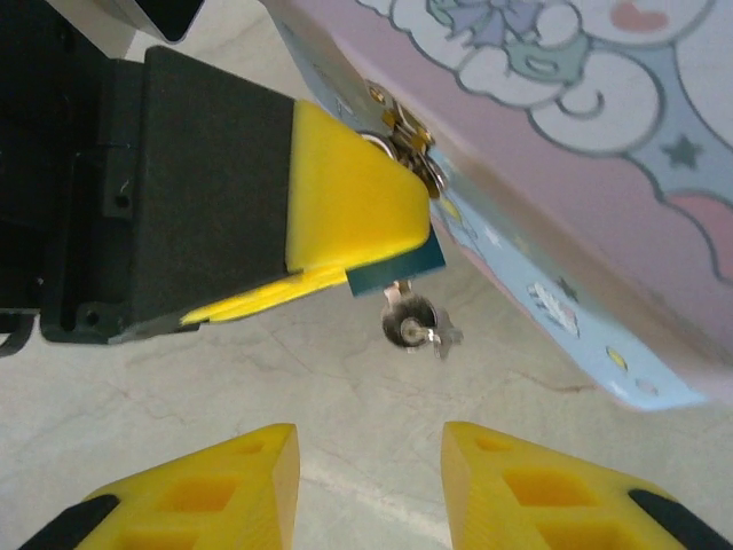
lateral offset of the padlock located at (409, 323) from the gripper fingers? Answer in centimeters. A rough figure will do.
1 to the right
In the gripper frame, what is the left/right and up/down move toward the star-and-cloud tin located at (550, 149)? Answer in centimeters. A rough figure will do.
3 to the right; 6 up
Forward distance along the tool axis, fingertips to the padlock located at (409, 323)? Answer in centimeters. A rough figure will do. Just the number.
3
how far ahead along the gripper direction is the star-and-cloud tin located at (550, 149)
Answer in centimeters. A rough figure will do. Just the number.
1
